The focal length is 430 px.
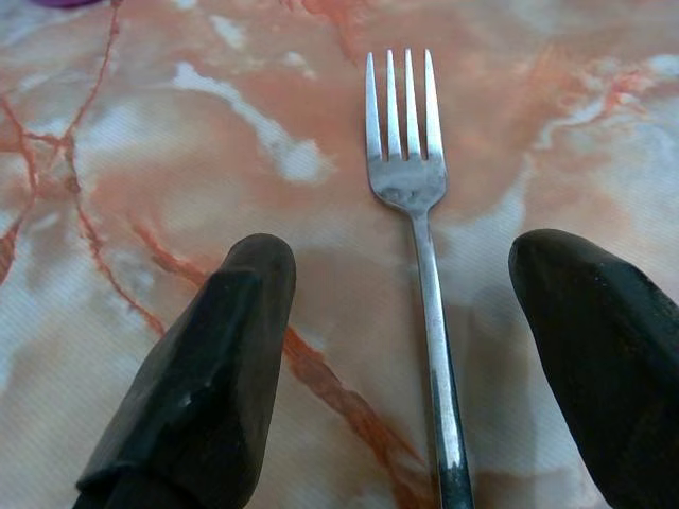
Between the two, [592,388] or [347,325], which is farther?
[347,325]

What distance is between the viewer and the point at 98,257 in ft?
0.400

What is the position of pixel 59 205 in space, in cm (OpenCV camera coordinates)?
(-8.8, -1.4, 13.1)

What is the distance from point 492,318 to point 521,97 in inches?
3.29

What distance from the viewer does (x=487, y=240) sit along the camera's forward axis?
12.0cm

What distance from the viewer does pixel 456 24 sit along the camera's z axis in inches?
6.47

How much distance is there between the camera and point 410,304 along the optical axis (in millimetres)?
112

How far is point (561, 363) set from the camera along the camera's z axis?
79 mm

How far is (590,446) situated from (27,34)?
0.760ft

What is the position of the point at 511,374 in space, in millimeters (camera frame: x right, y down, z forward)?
(42, 30, 103)

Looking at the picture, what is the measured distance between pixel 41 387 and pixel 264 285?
0.075m

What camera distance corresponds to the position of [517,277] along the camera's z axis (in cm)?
9.8

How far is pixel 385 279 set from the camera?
0.378 ft

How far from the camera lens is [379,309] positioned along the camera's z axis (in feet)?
0.365

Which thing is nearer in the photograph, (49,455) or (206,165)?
(49,455)

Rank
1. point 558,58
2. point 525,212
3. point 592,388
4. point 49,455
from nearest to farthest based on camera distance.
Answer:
point 592,388, point 49,455, point 525,212, point 558,58

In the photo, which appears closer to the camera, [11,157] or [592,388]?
[592,388]

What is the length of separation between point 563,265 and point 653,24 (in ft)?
0.480

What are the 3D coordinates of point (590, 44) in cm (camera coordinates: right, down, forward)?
(9.6, -7.9, 15.8)

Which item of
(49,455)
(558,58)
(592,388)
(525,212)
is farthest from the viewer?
(558,58)

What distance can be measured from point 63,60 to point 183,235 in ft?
0.329

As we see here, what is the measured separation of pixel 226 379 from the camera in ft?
0.186

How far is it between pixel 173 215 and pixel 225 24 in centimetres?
9.1
